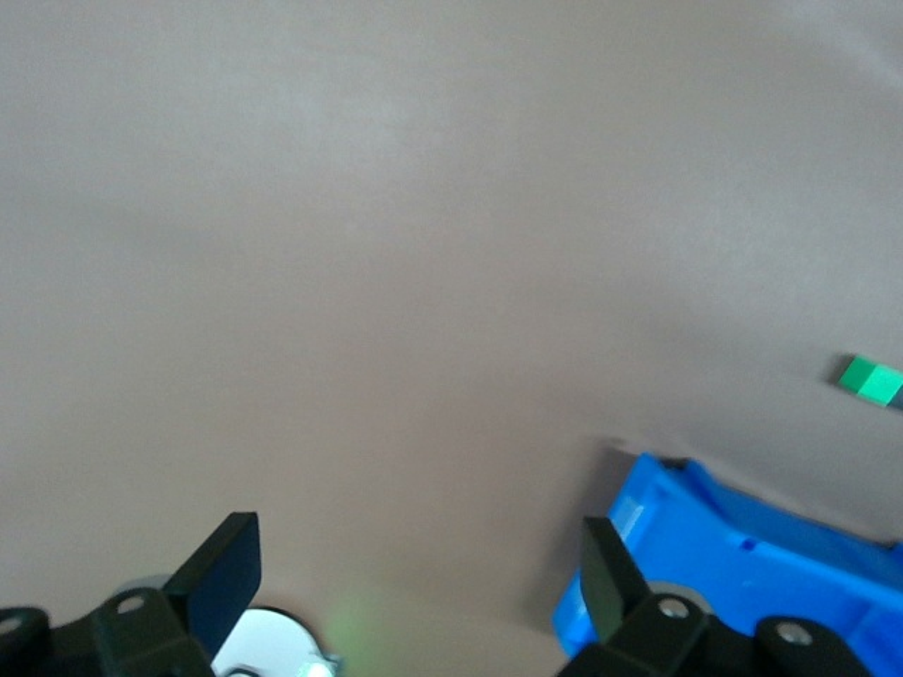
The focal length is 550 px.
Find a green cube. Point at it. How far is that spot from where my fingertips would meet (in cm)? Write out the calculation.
Where the fingertips would meet: pixel (421, 551), depth ~ 16.4 cm
Green cube: pixel (872, 381), depth ~ 56.6 cm
Ahead = object depth - fingertip depth = 56.6 - 16.4 = 40.2 cm
Right of the fingertips ~ 44.6 cm
Down from the fingertips ~ -2.4 cm
Distance = sqrt(ahead**2 + right**2 + down**2) = sqrt(40.2**2 + 44.6**2 + (-2.4)**2) = 60.1 cm
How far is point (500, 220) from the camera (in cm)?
57.8
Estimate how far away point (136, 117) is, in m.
0.581
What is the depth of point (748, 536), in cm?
49.0
